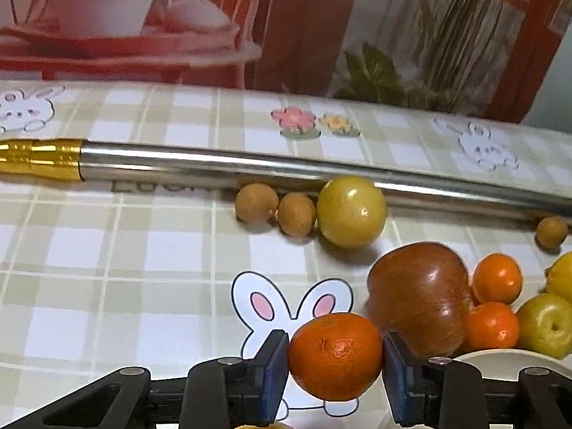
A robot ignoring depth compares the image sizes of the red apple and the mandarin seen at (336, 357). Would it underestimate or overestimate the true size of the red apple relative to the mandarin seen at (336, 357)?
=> Underestimate
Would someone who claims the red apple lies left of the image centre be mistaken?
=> Yes
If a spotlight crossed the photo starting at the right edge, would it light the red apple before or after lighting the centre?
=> Before
